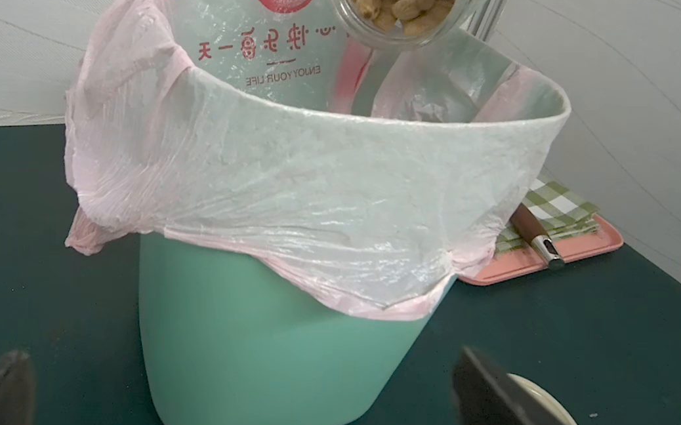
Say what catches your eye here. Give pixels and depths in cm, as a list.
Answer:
- mint bin (266, 366): 25.3 cm

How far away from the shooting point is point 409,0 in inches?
7.57

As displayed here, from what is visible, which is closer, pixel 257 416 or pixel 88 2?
pixel 257 416

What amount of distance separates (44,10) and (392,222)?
0.487 m

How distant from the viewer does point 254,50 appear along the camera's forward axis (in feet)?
1.049

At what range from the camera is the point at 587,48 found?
761mm

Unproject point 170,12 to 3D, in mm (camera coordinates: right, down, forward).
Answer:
(-108, -120, 254)

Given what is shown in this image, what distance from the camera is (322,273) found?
0.193 metres

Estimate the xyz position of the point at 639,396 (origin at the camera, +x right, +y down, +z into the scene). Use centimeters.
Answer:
(25.9, 14.7, 50.3)

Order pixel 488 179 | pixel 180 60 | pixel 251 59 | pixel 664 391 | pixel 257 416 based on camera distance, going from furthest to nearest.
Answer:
pixel 664 391, pixel 251 59, pixel 257 416, pixel 488 179, pixel 180 60

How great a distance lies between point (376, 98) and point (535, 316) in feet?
1.039

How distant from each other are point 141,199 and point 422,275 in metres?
0.124

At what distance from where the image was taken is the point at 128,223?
18.2 centimetres

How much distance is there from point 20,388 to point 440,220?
164mm

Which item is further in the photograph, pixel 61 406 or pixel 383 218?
pixel 61 406

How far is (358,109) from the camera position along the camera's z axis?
347mm

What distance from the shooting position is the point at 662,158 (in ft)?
2.355

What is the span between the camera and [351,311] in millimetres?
191
